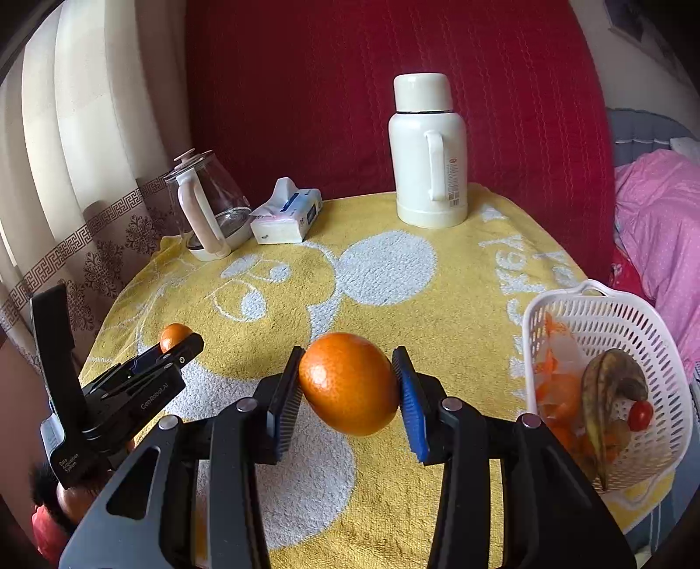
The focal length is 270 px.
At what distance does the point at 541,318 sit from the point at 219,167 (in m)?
0.523

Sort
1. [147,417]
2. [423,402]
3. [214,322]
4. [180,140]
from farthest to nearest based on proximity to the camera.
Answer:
[180,140] > [214,322] > [147,417] > [423,402]

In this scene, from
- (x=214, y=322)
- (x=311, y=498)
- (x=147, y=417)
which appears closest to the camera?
(x=147, y=417)

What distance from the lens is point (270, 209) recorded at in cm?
44.4

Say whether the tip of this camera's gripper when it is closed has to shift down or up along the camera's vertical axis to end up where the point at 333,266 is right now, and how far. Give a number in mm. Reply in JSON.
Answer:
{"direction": "up", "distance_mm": 65}

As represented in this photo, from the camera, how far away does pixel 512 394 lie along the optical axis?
0.183m

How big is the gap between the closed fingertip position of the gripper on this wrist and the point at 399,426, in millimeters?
103

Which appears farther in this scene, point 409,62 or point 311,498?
point 409,62

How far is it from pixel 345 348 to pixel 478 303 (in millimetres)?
223

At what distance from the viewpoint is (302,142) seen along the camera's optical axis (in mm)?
855

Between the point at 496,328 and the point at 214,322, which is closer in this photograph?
the point at 496,328

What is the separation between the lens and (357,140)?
0.817 metres

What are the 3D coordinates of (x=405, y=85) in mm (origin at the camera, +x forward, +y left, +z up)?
(295, -84, 285)

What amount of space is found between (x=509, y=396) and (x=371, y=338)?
14.4 cm

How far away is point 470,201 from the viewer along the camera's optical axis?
17.54 inches

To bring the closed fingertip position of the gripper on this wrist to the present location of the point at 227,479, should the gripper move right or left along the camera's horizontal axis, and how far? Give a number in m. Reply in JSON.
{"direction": "left", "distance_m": 0.029}

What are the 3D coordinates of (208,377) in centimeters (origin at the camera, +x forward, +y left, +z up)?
(25.7, 15.2, -10.0)

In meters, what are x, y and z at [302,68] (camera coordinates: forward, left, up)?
(0.713, 0.158, 0.777)

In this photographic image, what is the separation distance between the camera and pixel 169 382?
0.455ft

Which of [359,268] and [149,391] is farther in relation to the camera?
[359,268]

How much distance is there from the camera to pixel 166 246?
50.2cm

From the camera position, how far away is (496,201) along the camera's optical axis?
1.438 feet

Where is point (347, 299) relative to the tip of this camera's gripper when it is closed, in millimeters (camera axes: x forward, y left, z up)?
(186, 0, 23)

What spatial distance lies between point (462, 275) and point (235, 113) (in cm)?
102.2

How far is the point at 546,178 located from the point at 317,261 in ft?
2.912

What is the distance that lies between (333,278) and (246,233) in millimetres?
240

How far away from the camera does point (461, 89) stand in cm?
66.2
